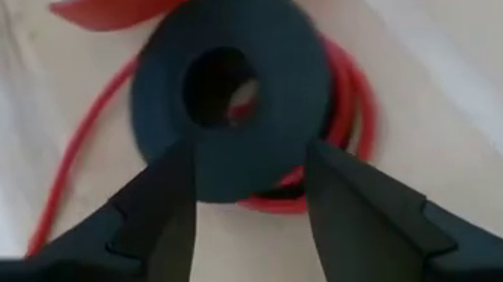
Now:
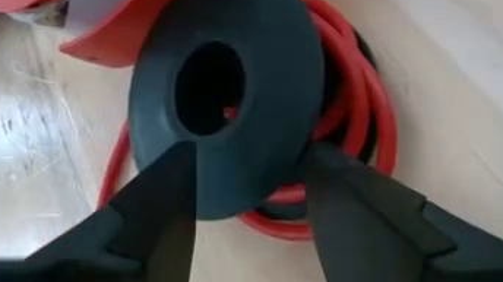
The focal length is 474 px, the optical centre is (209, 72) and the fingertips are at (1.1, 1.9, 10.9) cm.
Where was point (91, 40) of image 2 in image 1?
[81, 4]
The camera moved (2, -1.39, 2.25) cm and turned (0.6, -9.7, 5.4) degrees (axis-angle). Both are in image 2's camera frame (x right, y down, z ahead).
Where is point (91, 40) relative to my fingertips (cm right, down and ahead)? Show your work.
In image 1: (81, 4)
Lens distortion: small
With the camera's turn undone = (81, 4) rotated by (-0.6, 9.7, -5.4) degrees = (159, 19)
Shift in x = 159 - 91 = 68 px
Pixels from centre = 159 - 209 = -50 px
Depth = (focal length * move right - pixels from centre * move ahead) / shift = (474 * 2 - (-50) * 2.25) / 68 = (948 - (-112.5)) / 68 = 1060.5 / 68 = 15.6 cm
Right of the camera = (x - centre x) * depth / focal length = (91 - 209) * 15.6 / 474 = -3.9 cm
Down from the camera = (y - centre y) * depth / focal length = (40 - 72) * 15.6 / 474 = -1.1 cm
Offset = (right, down, depth) - fingertips = (-3.9, -1.1, 15.6) - (1.1, 1.9, 10.9) = (-5.0, -3.0, 4.7) cm
Would the fingertips close on that exact spot? no
